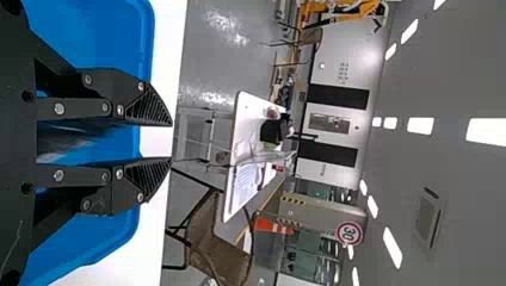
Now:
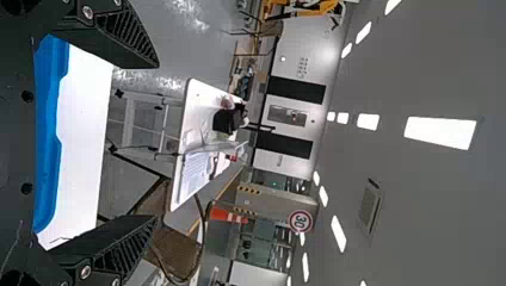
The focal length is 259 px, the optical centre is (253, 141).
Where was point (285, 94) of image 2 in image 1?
[326, 102]
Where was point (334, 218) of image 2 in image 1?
[386, 230]
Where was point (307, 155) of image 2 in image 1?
[352, 163]
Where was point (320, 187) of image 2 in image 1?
[368, 197]
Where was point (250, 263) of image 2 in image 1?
[295, 276]
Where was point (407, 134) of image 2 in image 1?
[469, 137]
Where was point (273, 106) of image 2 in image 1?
[314, 114]
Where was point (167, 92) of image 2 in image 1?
[213, 106]
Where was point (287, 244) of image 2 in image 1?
[333, 257]
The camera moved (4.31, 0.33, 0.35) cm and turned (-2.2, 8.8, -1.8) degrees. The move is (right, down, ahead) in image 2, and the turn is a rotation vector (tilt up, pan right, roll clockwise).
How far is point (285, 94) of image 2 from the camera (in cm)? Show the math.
Match in image 1: (326, 102)
Lens distortion: small
Corrected for the turn = (326, 102) rotated by (2.2, -8.8, 1.8) degrees = (286, 95)
Parallax in x = 286 - 285 = 1 px, too small to triangulate
Depth by eye ≈ 942.3 cm
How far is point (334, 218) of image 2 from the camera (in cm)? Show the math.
Match in image 1: (386, 230)
Lens distortion: small
Corrected for the turn = (386, 230) rotated by (2.2, -8.8, 1.8) degrees = (335, 217)
Parallax in x = 335 - 334 = 1 px, too small to triangulate
Depth by eye ≈ 580.3 cm
